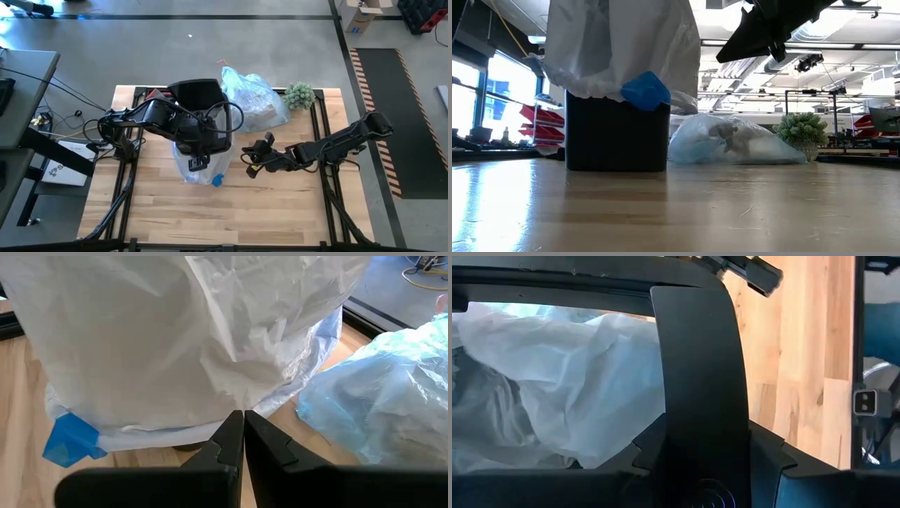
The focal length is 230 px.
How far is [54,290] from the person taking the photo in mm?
116

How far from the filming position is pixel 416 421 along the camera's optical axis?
20.3 centimetres

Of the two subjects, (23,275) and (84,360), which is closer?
(23,275)

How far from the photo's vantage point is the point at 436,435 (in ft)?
0.64

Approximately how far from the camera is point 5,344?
17.05 inches

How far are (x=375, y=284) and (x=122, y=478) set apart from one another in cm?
275.5

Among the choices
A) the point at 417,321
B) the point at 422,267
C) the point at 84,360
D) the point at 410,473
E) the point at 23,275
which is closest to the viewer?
the point at 410,473

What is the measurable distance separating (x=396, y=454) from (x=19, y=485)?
1.352ft

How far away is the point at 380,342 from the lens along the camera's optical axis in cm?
27.6

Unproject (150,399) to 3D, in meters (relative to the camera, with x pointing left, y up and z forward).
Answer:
(0.052, -0.013, 0.162)

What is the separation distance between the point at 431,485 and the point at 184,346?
0.13 metres

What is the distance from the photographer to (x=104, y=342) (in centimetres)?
13.5

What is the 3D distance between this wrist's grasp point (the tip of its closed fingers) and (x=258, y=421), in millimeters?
20

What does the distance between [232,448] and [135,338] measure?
0.10 metres

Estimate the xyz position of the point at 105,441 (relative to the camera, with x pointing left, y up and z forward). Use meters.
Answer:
(0.094, -0.047, 0.178)

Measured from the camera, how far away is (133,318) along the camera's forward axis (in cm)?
12.9

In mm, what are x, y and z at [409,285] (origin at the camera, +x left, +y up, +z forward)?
(-1764, 926, 2129)

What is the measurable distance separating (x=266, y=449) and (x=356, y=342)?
0.43 meters

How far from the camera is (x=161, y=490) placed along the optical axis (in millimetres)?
33

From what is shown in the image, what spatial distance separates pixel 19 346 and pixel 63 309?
433mm

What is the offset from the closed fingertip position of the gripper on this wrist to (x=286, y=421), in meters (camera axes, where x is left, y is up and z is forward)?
(-0.075, -0.035, 0.197)

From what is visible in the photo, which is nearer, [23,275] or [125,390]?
[23,275]

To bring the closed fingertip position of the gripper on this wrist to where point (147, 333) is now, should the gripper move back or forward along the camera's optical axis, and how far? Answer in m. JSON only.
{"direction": "forward", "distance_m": 0.026}

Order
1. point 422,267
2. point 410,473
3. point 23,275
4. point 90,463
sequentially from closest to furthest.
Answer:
point 410,473 < point 23,275 < point 90,463 < point 422,267

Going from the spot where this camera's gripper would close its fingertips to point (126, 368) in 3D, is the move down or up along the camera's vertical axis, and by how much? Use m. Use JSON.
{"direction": "up", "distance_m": 0.028}

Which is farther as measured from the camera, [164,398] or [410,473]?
[164,398]

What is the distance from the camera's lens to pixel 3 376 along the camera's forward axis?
378 millimetres
